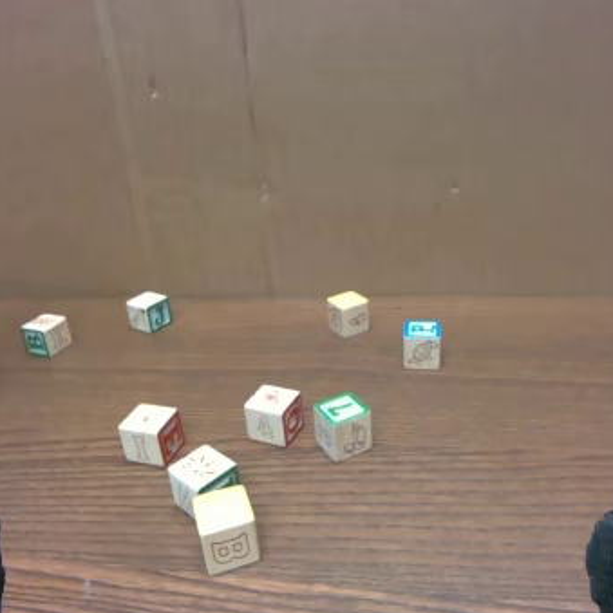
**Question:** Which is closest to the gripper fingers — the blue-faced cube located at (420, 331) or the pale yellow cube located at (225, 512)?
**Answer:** The pale yellow cube

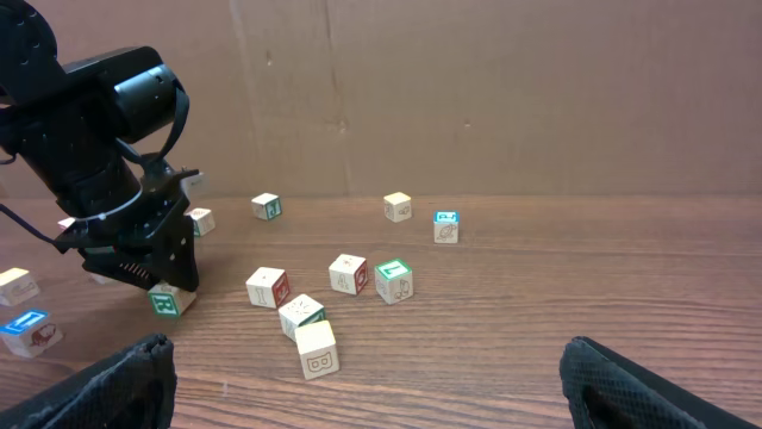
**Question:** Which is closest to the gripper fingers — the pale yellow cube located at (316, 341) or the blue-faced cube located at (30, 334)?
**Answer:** The pale yellow cube

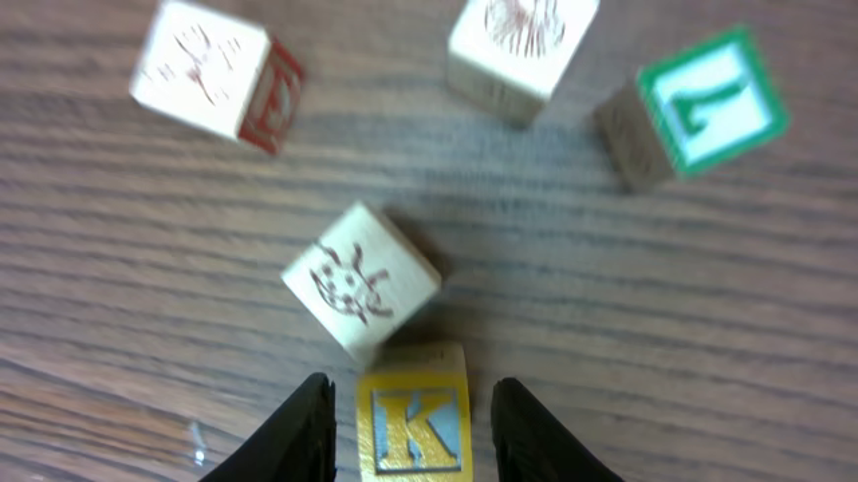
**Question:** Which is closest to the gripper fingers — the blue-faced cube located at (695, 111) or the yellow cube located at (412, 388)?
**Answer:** The yellow cube

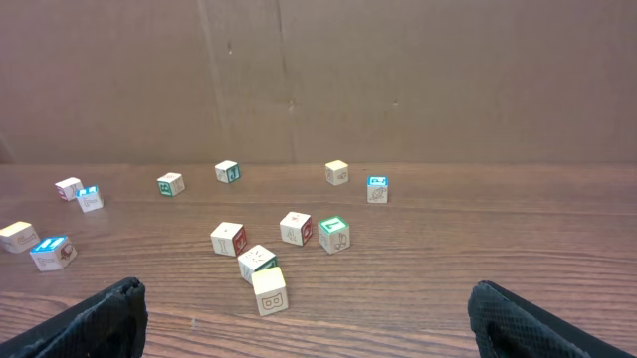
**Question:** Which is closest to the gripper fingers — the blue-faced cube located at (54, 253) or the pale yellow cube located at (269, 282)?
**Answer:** The pale yellow cube

